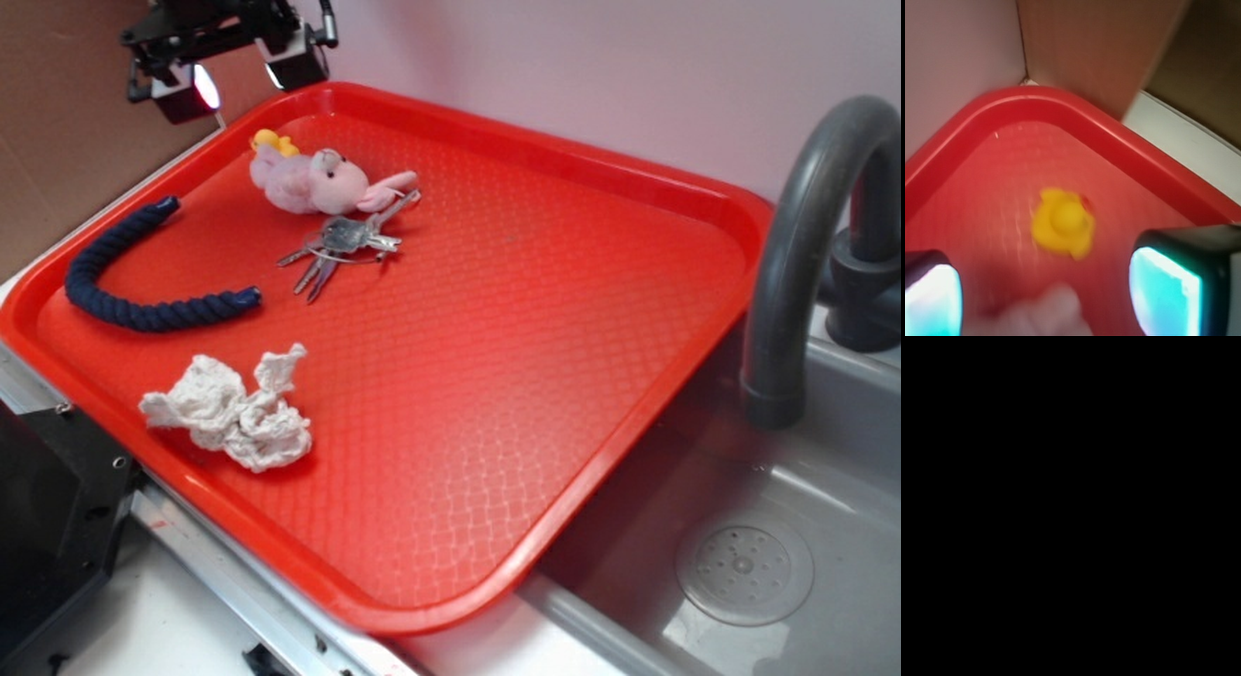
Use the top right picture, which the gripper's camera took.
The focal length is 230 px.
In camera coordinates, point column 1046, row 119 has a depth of 159 millimetres.
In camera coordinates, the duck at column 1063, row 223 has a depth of 115 millimetres.
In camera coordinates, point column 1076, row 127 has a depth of 153 millimetres.
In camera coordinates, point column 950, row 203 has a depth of 139 millimetres.
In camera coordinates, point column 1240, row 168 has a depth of 164 millimetres.
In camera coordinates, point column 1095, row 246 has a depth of 138 millimetres.
